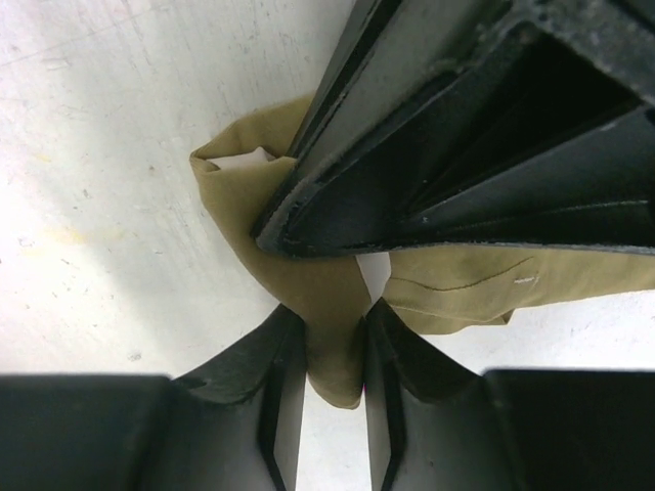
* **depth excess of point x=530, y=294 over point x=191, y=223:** 0.02 m
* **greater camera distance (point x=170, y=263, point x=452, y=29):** point x=170, y=263
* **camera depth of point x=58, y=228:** 0.12 m
